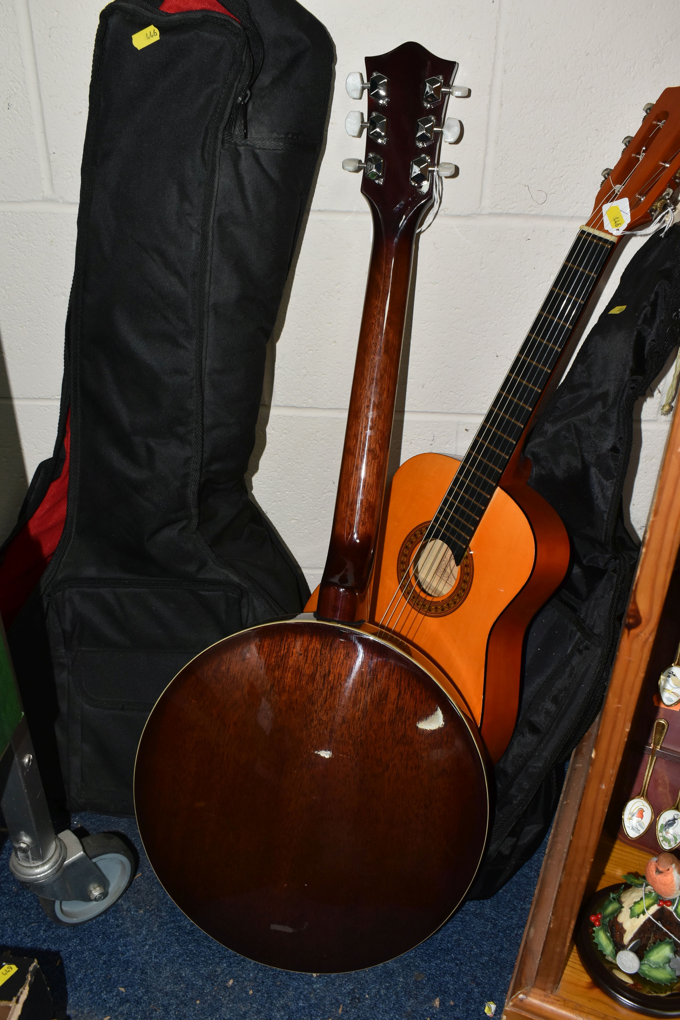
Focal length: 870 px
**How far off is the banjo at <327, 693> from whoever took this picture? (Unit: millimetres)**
Approx. 849 mm

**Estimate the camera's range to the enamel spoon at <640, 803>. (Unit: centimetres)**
Approx. 87.0 cm

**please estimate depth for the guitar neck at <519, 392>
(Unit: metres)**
Approx. 0.935 m

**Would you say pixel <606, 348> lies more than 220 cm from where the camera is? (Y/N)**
N

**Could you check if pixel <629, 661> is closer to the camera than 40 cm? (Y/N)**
N

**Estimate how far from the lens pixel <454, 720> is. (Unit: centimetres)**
Approx. 83.2 cm

